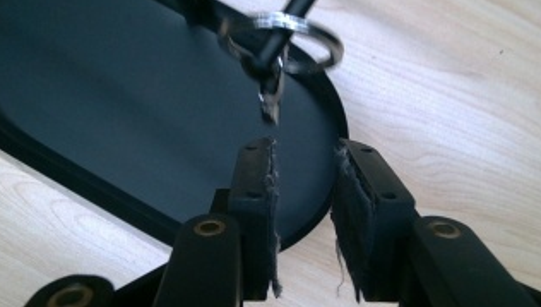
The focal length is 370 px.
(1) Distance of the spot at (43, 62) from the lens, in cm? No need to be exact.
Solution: About 28 centimetres from the camera.
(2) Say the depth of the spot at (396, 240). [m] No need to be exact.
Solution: 0.08 metres.
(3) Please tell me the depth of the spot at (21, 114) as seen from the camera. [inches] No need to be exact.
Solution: The spot at (21, 114) sits about 11 inches away.
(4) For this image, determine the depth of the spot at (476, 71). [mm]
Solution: I'd estimate 274 millimetres.
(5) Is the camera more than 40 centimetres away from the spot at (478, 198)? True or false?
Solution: false
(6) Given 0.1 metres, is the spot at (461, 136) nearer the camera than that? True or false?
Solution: false
